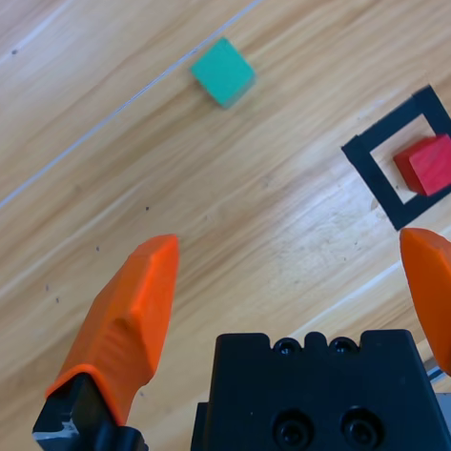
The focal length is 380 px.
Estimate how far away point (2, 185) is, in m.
0.366
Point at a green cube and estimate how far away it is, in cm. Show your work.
Pixel: (222, 71)
Endpoints: (206, 91), (242, 55)
Size in the image = √((242 - 206)² + (91 - 55)²) = 51 px
True size ≈ 4.2 cm
Distance from the camera = focal length × true size / size in the image = 380 × 4.2 / 51 = 31.3 cm
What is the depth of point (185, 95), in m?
0.354
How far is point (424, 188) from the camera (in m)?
0.333
